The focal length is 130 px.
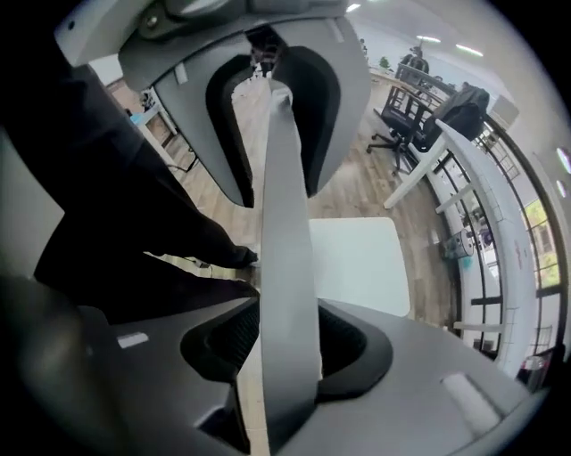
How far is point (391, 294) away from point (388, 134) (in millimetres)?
2079

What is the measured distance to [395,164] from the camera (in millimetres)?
1123

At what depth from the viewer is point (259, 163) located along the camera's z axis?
1.15m

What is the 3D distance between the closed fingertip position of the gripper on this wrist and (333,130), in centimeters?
12.0

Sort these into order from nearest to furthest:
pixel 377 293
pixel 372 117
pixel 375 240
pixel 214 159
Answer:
1. pixel 214 159
2. pixel 377 293
3. pixel 375 240
4. pixel 372 117

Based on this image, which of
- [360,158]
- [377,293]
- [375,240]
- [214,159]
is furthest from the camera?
[360,158]

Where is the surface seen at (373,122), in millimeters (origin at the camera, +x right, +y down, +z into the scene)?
(1293, -1606, 1466)

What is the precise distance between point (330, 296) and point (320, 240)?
185mm

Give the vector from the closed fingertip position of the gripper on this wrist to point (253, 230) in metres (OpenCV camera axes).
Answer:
(-0.225, -0.056, 0.851)

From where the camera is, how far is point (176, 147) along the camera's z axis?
4.573ft

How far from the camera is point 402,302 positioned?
353 mm

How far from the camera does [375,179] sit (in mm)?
1046

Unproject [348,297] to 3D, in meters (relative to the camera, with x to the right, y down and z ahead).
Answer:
(0.201, 0.218, 0.387)

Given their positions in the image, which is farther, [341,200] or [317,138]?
[341,200]

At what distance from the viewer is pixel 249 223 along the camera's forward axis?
97.2 cm

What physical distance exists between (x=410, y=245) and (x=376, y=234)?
73.5cm

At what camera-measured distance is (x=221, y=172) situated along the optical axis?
0.07 metres

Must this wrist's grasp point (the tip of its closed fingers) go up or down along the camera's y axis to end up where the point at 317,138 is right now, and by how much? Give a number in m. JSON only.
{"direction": "up", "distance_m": 0.105}

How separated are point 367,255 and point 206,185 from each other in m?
1.34

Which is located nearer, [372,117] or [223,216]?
[223,216]

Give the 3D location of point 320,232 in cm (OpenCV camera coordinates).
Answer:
(12.2, 0.8, 46.3)

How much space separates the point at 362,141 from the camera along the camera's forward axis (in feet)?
4.14

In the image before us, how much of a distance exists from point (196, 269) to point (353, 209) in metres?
1.25

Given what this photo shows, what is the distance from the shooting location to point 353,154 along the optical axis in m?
1.17

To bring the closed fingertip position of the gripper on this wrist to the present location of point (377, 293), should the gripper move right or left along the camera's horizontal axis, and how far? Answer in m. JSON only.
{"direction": "right", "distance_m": 0.316}

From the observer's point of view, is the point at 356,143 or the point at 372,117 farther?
the point at 372,117

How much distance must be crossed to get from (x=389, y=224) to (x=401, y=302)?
29.6 cm
